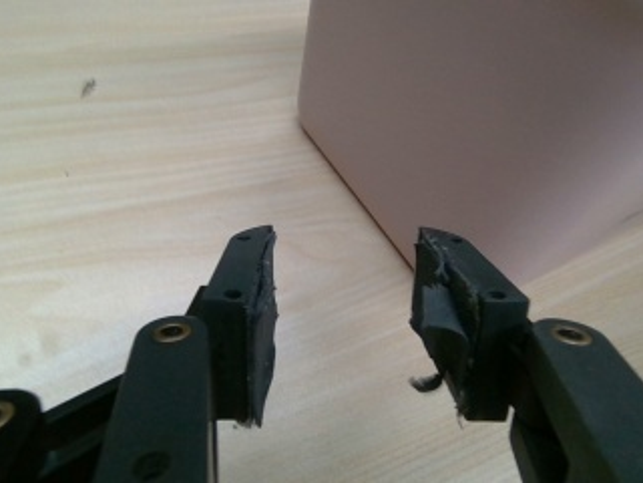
Between pixel (635, 224) and pixel (591, 162), the nearer to the camera turns out to be pixel (591, 162).
Measured from the camera, pixel (352, 97) is one hundred ninety millimetres away.
Between pixel (93, 316) and pixel (57, 47), the greater distance from the camera belongs to pixel (57, 47).
Behind pixel (49, 431), at a greater camera distance, sits pixel (455, 210), by one hundred four millimetres.
From pixel (93, 316) to pixel (352, 97) it is one hundred thirty-six millimetres.
